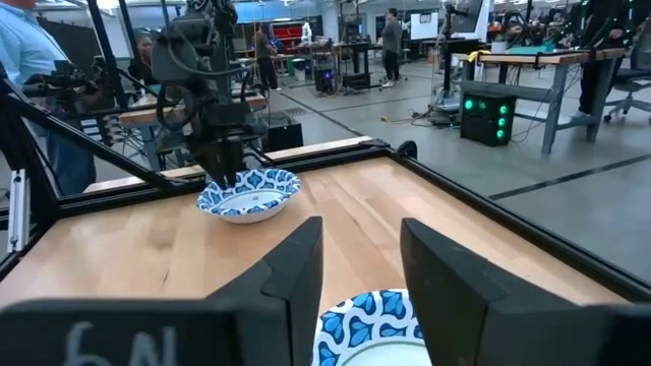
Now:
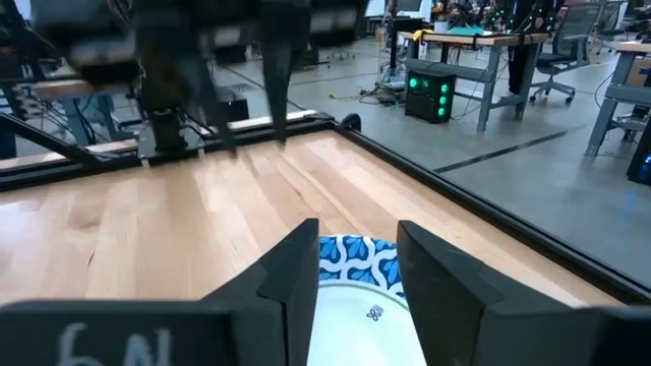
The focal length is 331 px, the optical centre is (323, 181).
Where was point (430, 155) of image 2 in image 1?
[489, 180]
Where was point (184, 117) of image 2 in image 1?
[246, 145]
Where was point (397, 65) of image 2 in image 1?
[451, 87]
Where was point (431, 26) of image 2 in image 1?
[488, 47]
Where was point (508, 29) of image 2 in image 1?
[575, 46]
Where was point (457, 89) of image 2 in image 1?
[517, 111]
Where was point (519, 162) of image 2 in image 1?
[592, 188]
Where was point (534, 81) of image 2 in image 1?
[609, 100]
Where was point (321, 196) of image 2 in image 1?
[379, 226]
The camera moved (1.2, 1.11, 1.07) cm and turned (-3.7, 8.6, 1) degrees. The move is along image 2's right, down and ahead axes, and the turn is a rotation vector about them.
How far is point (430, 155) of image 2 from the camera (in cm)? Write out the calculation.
Same point in image 1: (489, 180)
Lens distortion: small
Without the rotation = (489, 180) rotated by (3.7, -8.6, -1) degrees = (431, 157)
Shift in y = 157 − 155 = 2 px, too small to triangulate
Depth ≈ 270.3 cm
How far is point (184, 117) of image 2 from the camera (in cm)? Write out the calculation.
Same point in image 1: (246, 145)
Lens distortion: small
Without the rotation = (246, 145) rotated by (3.7, -8.6, -1) degrees = (189, 123)
Shift in y = 123 − 117 = 6 px, too small to triangulate
Depth ≈ 67.6 cm
